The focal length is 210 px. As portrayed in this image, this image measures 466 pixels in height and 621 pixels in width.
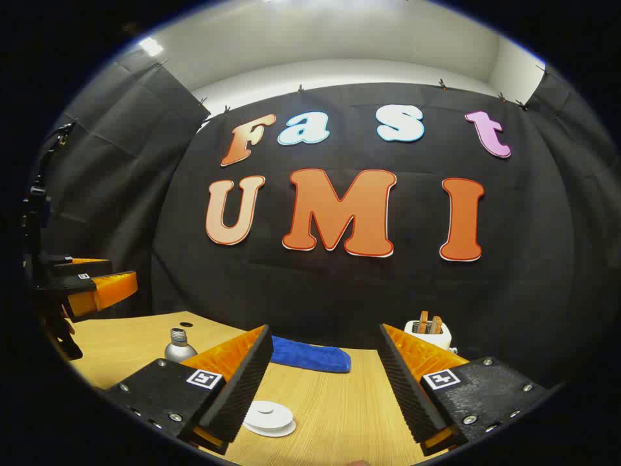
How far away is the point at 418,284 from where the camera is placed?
1.789 feet

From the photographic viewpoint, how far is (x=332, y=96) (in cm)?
84.5

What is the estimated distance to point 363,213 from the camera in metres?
0.639

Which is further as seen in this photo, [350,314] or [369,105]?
[369,105]

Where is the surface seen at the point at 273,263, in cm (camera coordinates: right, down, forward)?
(-13.2, 12.2, 71.3)

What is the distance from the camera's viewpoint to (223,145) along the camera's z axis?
988mm

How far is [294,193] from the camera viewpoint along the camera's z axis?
0.749m

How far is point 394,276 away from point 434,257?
0.456 ft

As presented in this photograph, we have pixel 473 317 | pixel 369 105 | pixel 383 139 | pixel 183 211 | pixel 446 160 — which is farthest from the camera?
pixel 183 211

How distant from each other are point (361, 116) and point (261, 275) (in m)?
0.845

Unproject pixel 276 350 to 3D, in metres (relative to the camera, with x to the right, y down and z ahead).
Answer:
(-0.113, 0.412, 0.541)

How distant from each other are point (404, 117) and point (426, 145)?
0.660 feet

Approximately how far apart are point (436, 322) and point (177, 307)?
1086 millimetres

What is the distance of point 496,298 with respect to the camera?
421 mm

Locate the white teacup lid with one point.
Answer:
(269, 417)

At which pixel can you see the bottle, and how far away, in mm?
[179, 346], 215 mm

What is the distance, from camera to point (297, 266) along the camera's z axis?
0.685 m

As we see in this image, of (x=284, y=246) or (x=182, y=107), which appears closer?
(x=284, y=246)

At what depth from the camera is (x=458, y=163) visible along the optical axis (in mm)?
546
